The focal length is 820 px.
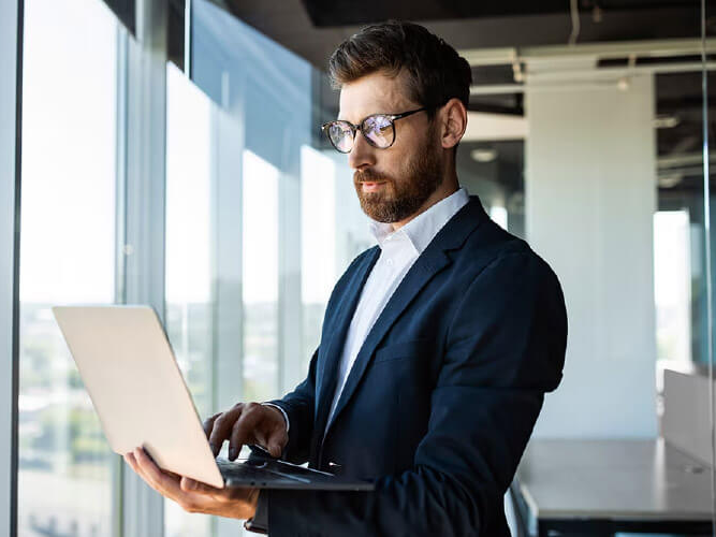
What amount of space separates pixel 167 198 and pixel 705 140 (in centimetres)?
207

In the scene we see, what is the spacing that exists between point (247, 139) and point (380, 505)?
2.51 m

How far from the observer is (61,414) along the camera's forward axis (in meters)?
2.46

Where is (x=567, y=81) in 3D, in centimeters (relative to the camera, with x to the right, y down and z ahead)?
(123, -110, 485)

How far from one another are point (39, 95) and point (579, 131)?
3324 mm

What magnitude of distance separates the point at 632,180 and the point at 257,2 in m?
2.36

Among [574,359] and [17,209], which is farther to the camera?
[574,359]

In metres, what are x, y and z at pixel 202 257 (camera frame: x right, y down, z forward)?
(-0.62, -0.04, 3.24)

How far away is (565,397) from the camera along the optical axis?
15.4 feet

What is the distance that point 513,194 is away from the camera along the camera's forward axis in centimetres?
470

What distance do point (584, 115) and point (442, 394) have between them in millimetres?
3913

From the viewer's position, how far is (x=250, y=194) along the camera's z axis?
344cm

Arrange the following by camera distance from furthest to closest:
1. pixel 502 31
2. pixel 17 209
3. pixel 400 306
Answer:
pixel 502 31 > pixel 17 209 > pixel 400 306

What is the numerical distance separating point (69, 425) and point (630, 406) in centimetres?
325

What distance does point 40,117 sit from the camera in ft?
7.54

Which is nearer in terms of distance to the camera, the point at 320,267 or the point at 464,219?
the point at 464,219

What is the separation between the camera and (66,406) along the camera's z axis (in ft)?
8.18

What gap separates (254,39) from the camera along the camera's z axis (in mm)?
3570

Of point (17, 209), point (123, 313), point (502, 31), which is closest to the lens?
point (123, 313)

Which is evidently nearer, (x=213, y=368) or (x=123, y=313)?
(x=123, y=313)

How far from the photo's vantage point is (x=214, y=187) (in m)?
3.30

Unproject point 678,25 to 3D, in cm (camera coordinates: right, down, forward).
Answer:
(173, -131, 446)

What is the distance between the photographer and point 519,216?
471 cm
